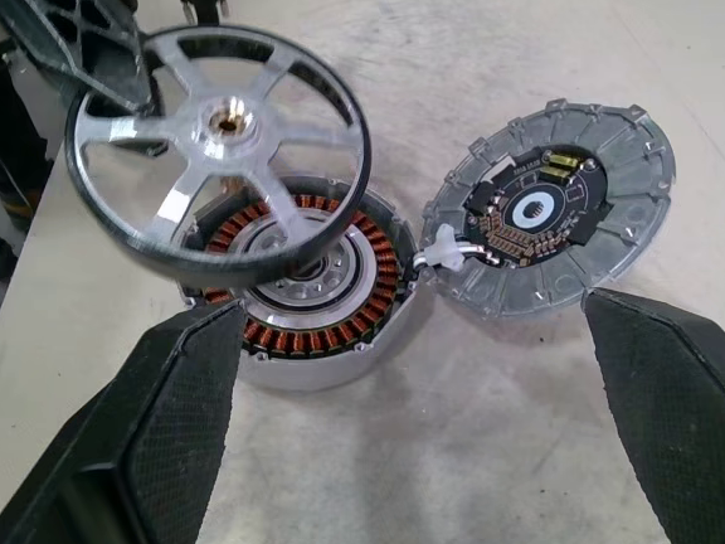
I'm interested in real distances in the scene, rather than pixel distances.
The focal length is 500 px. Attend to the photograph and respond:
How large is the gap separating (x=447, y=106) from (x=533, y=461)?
20.6 cm

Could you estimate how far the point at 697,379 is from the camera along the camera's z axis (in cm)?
6.7

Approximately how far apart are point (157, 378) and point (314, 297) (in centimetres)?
12.2

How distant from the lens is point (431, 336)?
200mm

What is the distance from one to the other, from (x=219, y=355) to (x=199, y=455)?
1.8 cm

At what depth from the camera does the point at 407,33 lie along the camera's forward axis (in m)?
0.343

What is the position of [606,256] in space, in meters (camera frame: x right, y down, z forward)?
(0.073, -0.005, 0.147)

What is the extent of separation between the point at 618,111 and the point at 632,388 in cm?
12.1

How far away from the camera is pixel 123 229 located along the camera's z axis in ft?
0.399

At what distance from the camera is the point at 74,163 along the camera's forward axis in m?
0.123

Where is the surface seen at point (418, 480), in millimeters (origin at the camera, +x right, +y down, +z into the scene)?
(19, 71, 166)

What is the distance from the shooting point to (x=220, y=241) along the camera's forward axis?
0.676 feet

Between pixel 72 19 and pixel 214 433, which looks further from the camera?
pixel 72 19

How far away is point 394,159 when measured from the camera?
0.869ft

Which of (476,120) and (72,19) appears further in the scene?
(476,120)

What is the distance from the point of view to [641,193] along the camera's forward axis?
0.485ft

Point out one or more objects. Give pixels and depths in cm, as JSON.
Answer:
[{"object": "motor housing", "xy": [307, 305], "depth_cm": 18.7}]

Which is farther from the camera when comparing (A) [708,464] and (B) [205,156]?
(B) [205,156]
